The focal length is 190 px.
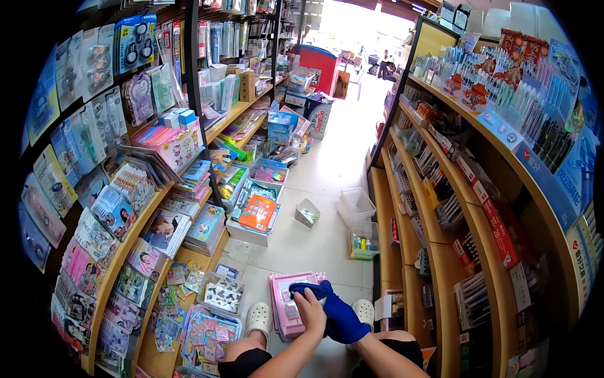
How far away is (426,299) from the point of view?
57.6 centimetres

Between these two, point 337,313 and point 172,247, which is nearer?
point 337,313

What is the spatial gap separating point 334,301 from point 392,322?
523mm

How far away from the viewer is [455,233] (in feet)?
1.883

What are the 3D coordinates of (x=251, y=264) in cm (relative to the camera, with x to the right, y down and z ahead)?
(-32.4, 38.7, 92.1)

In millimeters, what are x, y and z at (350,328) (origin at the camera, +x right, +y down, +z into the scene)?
(79, 299, 334)

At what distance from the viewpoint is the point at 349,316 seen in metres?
0.358

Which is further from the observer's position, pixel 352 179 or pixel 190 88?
pixel 352 179

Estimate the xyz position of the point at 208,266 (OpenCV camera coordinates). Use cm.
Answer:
(-50.8, 37.2, 78.4)

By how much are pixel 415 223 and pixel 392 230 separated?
22.4cm

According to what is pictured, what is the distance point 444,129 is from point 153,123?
1150 millimetres

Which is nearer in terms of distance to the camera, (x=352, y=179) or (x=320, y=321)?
(x=320, y=321)

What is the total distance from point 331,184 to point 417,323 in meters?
1.160

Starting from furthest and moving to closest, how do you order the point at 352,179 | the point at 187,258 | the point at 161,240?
the point at 352,179, the point at 187,258, the point at 161,240

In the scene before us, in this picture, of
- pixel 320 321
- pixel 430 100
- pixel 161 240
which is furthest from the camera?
pixel 430 100

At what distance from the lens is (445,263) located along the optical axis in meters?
0.507

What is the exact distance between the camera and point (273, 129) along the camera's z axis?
1395 mm

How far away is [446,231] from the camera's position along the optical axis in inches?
23.64

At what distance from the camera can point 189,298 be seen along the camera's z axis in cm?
62.5

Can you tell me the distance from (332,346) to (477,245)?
707 mm

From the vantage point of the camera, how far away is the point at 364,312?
0.747 meters

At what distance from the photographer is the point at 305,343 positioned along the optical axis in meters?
0.299

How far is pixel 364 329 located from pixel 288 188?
1160 mm
